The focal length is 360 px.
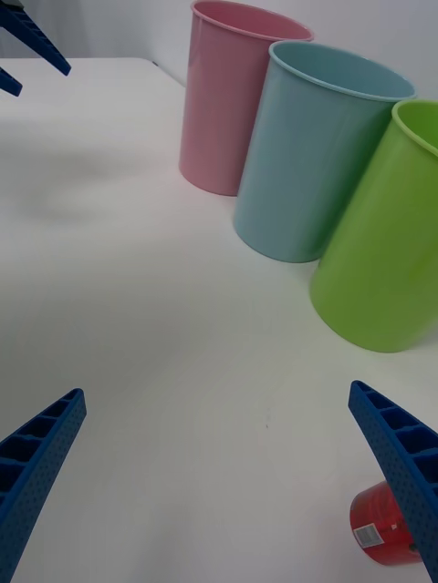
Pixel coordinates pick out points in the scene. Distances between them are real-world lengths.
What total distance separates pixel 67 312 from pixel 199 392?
16.1 cm

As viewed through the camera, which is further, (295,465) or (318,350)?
(318,350)

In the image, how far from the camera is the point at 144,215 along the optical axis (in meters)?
0.504

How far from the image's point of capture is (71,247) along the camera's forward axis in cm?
43.6

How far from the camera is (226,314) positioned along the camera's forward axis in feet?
1.346

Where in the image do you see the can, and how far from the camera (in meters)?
(380, 527), 0.248 meters

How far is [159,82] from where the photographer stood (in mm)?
853

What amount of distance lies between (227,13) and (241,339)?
47.5 centimetres

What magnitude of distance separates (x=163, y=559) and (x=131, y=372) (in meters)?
0.152

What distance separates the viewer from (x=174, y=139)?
669mm

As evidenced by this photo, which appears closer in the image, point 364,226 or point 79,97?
point 364,226

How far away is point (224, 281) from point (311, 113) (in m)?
0.207

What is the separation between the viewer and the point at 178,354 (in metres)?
0.364

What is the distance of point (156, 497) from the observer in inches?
10.82

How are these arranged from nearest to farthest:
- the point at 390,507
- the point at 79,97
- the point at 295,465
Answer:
1. the point at 390,507
2. the point at 295,465
3. the point at 79,97

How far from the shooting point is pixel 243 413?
33.5 cm

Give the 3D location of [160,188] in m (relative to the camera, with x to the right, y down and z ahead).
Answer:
(-0.085, -0.164, 0.555)

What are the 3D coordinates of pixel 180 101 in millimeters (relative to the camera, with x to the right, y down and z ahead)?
(-78, -431, 796)
